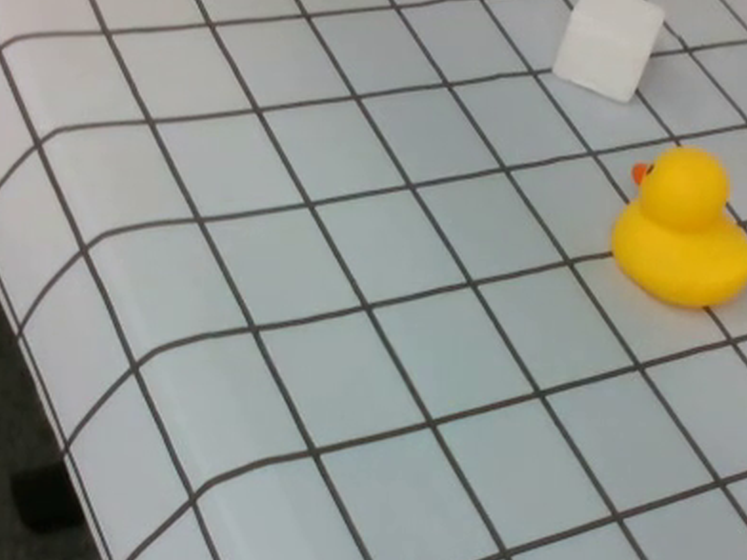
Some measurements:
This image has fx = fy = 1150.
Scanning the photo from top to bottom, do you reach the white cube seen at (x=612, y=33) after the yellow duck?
No
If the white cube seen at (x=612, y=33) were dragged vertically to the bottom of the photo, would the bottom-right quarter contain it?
Yes
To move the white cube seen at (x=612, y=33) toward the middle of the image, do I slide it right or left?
Left
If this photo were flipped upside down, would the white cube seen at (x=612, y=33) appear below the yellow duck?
Yes
